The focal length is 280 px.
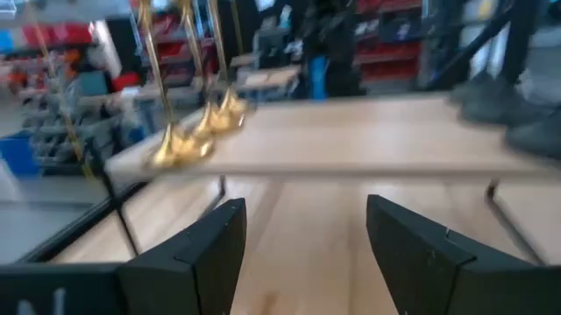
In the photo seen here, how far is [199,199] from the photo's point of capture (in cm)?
52.1

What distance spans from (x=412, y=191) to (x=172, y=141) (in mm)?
371

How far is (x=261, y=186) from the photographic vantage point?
0.534 m

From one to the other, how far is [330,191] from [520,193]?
10.82 inches

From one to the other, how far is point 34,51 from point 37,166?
72.2 cm

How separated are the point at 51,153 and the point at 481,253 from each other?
2.305m

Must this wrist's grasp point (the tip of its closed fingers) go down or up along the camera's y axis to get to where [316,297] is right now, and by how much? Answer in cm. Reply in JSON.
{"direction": "down", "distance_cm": 12.0}

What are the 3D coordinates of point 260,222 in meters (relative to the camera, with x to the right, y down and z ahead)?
(-0.033, 0.094, 0.424)

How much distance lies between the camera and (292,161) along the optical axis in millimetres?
250

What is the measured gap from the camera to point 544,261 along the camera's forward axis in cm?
28.9

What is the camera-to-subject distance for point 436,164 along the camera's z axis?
210mm

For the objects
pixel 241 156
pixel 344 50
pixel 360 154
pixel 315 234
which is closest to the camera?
pixel 360 154

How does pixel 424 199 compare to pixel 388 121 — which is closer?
pixel 388 121

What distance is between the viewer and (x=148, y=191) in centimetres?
57.8

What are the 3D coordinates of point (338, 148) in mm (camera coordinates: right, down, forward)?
(52, -11, 265)

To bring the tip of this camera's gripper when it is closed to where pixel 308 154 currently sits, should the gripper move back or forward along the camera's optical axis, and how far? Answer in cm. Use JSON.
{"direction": "forward", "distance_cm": 15.1}

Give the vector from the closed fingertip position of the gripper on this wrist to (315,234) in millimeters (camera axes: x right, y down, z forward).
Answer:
(33, 81, 274)

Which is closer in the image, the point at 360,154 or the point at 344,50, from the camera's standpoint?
the point at 360,154

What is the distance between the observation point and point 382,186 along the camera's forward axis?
1.564 ft

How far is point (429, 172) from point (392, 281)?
13.6cm

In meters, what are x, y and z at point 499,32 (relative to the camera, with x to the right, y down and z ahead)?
(0.439, -0.258, 0.569)

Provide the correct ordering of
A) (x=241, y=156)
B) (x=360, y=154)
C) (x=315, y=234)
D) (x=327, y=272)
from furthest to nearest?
1. (x=315, y=234)
2. (x=327, y=272)
3. (x=241, y=156)
4. (x=360, y=154)

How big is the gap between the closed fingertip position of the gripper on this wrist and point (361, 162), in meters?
0.133

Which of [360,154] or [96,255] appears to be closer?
[360,154]

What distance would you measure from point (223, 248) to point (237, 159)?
197 millimetres

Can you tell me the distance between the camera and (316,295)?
288mm

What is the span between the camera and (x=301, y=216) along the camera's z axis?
0.426 meters
